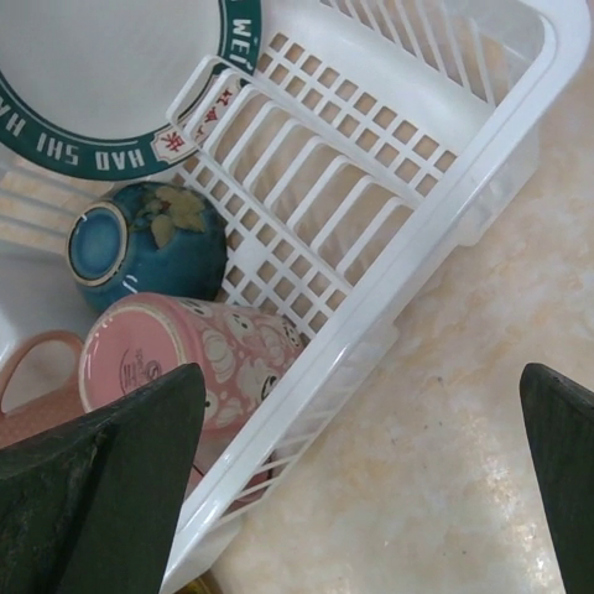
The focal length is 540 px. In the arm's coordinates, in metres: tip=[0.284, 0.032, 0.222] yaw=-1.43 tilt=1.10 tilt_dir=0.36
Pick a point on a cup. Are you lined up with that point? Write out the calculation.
Cup: pixel (3, 427)
Going straight down, the gripper lands at: (495, 390)
Gap right in the image ≈ -0.267 m
Gap up in the image ≈ -0.025 m
Image right, in the arm's axes = (cos(yaw), sin(yaw)) = (cos(-1.43), sin(-1.43)) = (0.140, -0.990)
Image up, in the arm's axes = (-sin(yaw), cos(yaw)) = (0.990, 0.140)
Move = gap right × image right + gap up × image up = -0.267 × (0.140, -0.990) + (-0.025) × (0.990, 0.140) = (-0.062, 0.261) m
Goal = tip + move = (0.284, 0.032) + (-0.062, 0.261) = (0.222, 0.293) m
Distance to move = √((-0.062)² + 0.261²) = 0.268 m
Lined up (within 0.02 m)? 0.268 ≥ 0.02, so no
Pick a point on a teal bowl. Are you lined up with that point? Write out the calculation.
Teal bowl: pixel (147, 235)
Going straight down, the gripper lands at: (495, 390)
Gap right in the image ≈ -0.220 m
Gap up in the image ≈ 0.104 m
Image right, in the arm's axes = (cos(yaw), sin(yaw)) = (cos(-1.43), sin(-1.43)) = (0.140, -0.990)
Image up, in the arm's axes = (-sin(yaw), cos(yaw)) = (0.990, 0.140)
Move = gap right × image right + gap up × image up = -0.220 × (0.140, -0.990) + 0.104 × (0.990, 0.140) = (0.072, 0.232) m
Goal = tip + move = (0.284, 0.032) + (0.072, 0.232) = (0.356, 0.264) m
Distance to move = √(0.072² + 0.232²) = 0.243 m
Lined up (within 0.02 m)? 0.243 ≥ 0.02, so no
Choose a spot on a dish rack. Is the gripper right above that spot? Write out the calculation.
Dish rack: pixel (363, 163)
Going straight down, the gripper lands at: (495, 390)
Gap right in the image ≈ -0.085 m
Gap up in the image ≈ 0.158 m
Image right, in the arm's axes = (cos(yaw), sin(yaw)) = (cos(-1.43), sin(-1.43)) = (0.140, -0.990)
Image up, in the arm's axes = (-sin(yaw), cos(yaw)) = (0.990, 0.140)
Move = gap right × image right + gap up × image up = -0.085 × (0.140, -0.990) + 0.158 × (0.990, 0.140) = (0.145, 0.106) m
Goal = tip + move = (0.284, 0.032) + (0.145, 0.106) = (0.429, 0.138) m
Distance to move = √(0.145² + 0.106²) = 0.180 m
Lined up (within 0.02 m)? 0.180 ≥ 0.02, so no
